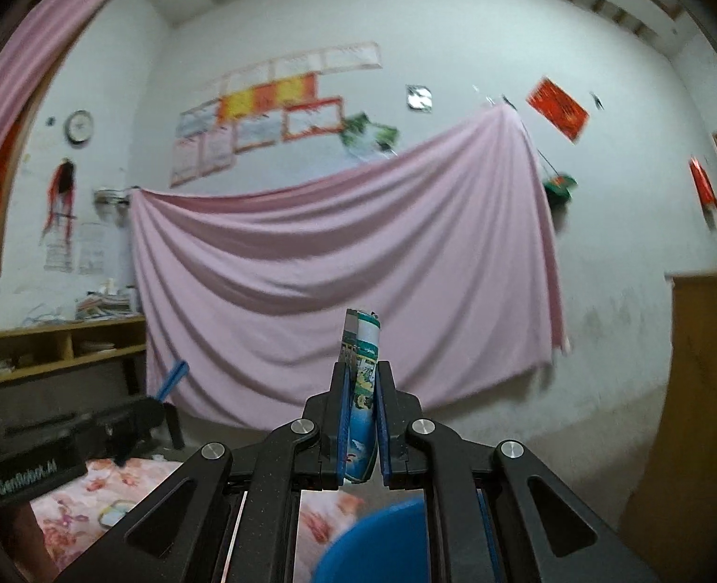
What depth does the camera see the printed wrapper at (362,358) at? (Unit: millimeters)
Approximately 108 millimeters.
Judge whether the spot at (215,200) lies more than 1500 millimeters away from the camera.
Nope
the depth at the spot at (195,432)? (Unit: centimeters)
Roughly 113 centimeters from the viewpoint.
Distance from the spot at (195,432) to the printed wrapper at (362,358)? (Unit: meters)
Straight line: 1.46 meters.
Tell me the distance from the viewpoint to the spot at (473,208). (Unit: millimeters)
Looks like 995 millimeters.
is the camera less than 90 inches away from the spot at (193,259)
Yep
